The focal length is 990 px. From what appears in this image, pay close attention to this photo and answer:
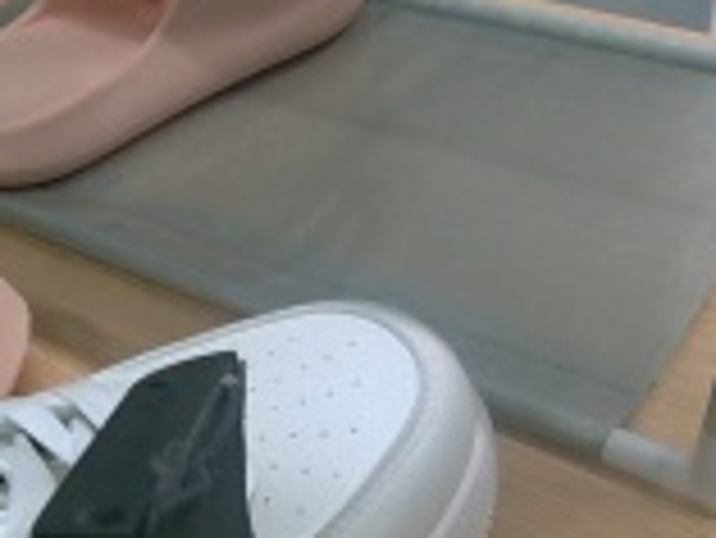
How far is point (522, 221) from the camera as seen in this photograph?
0.376 metres

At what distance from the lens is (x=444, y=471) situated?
0.740 feet

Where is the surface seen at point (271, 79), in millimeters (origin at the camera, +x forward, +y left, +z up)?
(480, 40, 88)

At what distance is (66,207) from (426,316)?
0.159 metres

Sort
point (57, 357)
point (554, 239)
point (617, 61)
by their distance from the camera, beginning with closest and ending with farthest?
point (57, 357), point (554, 239), point (617, 61)

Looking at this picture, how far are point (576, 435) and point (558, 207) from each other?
0.404ft

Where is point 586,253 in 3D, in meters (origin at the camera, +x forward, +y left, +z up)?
(0.356, -0.082, 0.005)

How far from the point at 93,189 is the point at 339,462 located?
0.236 m

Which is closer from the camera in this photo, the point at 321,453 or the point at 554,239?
the point at 321,453

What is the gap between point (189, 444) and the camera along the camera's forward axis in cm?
8.7

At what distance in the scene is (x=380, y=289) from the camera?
347 millimetres

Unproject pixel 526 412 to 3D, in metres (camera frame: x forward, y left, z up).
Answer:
(0.289, -0.050, -0.043)

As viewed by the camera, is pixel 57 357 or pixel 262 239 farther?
pixel 262 239

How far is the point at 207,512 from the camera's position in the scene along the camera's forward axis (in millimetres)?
86

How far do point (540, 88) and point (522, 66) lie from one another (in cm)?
2.3

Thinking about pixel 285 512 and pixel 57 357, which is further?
pixel 57 357

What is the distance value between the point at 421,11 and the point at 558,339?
0.266 metres

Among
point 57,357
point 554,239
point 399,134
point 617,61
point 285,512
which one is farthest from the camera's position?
point 617,61

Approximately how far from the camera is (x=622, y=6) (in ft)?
5.910

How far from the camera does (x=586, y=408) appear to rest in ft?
0.962

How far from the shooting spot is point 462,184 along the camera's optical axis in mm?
398

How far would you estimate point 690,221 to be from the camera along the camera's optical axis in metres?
0.369

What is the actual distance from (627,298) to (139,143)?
22.2 cm
